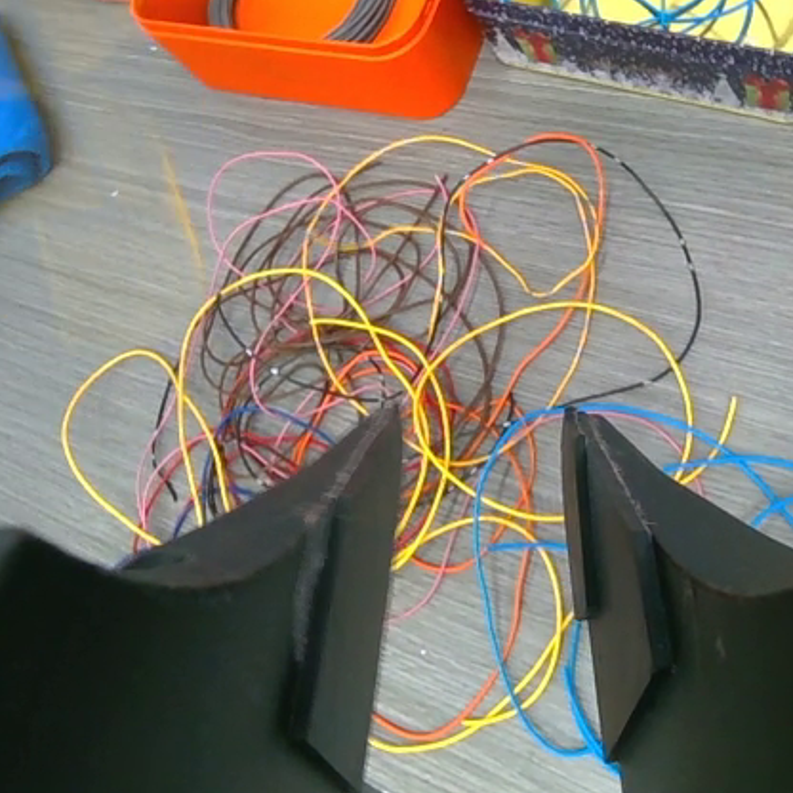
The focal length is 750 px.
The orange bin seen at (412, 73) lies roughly 10 inches from the fingertips.
